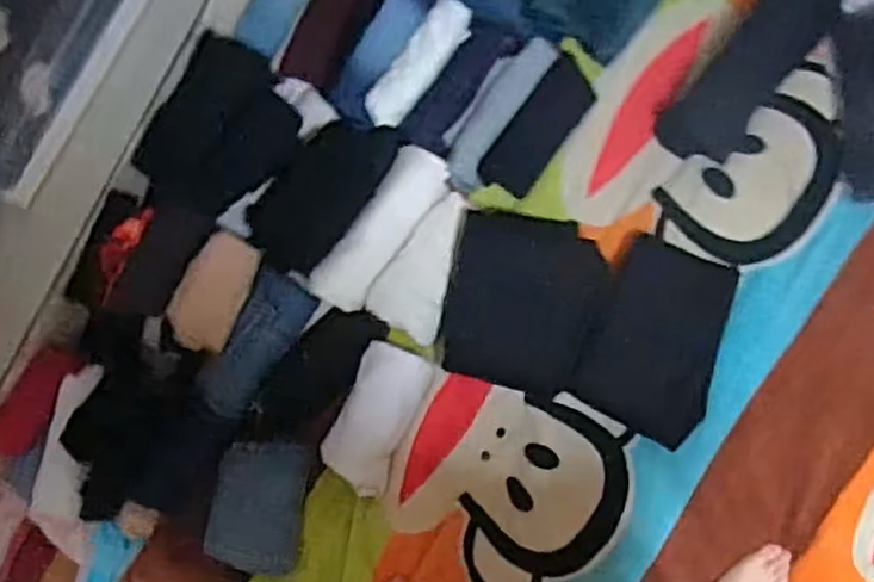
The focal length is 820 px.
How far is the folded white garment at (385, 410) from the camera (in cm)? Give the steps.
Edges: (418, 355), (357, 494)
Real size ~ 24.8 cm
Apparent size = sqrt((418 - 357)**2 + (494 - 355)**2) = 152 px
Distance = focal length * real size / apparent size = 820 * 24.8 / 152 = 133.8 cm
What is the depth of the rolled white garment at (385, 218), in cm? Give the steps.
Edges: (434, 155), (326, 304)
Real size ~ 28.9 cm
Apparent size = sqrt((434 - 326)**2 + (304 - 155)**2) = 184 px
Distance = focal length * real size / apparent size = 820 * 28.9 / 184 = 128.8 cm
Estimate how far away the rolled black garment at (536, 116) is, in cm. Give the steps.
Edges: (575, 61), (484, 186)
Real size ~ 23.8 cm
Apparent size = sqrt((575 - 484)**2 + (186 - 61)**2) = 155 px
Distance = focal length * real size / apparent size = 820 * 23.8 / 155 = 125.9 cm
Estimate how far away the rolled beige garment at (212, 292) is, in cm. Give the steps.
Edges: (239, 238), (184, 348)
Real size ~ 19.4 cm
Apparent size = sqrt((239 - 184)**2 + (348 - 238)**2) = 123 px
Distance = focal length * real size / apparent size = 820 * 19.4 / 123 = 129.3 cm
